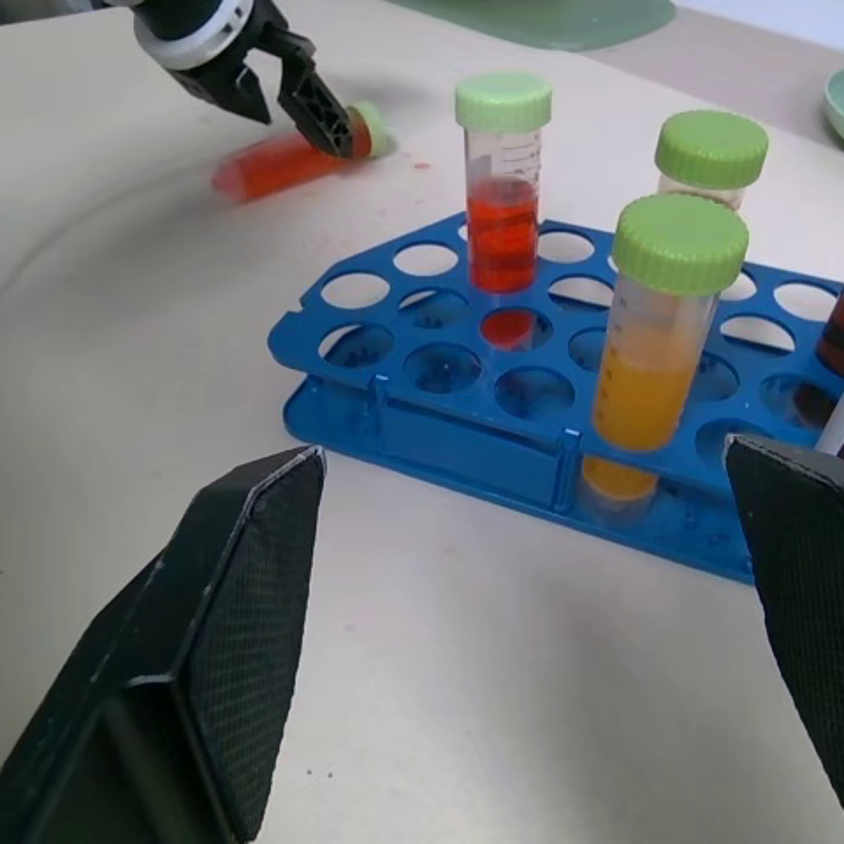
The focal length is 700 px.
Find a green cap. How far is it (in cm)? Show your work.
Location: (714, 150)
Edges: (657, 142), (765, 157)
Size in the image = √((765 − 657)² + (157 − 142)²) = 109 px
Actual size ≈ 3.3 cm
Distance from the camera = focal length × actual size ÷ size in the image = 700 × 3.3 ÷ 109 = 21.2 cm
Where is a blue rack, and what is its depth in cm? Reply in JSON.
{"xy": [407, 391], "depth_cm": 24.0}
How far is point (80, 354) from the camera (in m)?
0.318
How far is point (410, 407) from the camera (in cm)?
24.5
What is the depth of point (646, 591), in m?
0.237
